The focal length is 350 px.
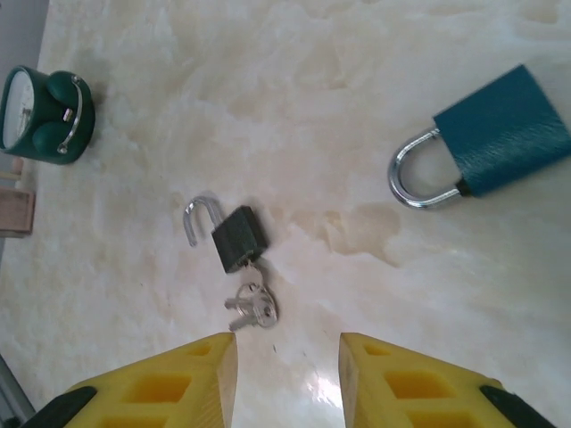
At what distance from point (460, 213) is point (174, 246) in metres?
0.190

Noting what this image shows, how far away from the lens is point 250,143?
0.715 feet

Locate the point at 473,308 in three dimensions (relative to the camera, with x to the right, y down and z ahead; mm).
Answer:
(74, 36, 137)

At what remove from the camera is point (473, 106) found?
0.131 m

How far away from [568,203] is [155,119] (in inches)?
10.70

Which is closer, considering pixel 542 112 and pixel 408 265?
pixel 542 112

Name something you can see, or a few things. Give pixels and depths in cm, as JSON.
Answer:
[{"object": "black padlock", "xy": [238, 239], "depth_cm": 20.0}]

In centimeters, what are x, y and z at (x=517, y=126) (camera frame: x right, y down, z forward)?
(8.1, -3.2, 12.1)

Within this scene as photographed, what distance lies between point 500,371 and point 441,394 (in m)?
0.084

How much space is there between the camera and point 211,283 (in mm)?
228

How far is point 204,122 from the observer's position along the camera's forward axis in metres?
0.246

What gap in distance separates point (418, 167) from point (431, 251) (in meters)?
0.037

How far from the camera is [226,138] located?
9.11 inches

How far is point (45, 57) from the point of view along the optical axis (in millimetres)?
456

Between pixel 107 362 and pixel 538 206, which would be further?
pixel 107 362

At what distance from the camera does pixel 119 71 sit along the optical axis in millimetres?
331

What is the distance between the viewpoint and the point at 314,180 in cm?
18.7

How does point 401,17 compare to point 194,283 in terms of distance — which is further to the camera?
point 194,283
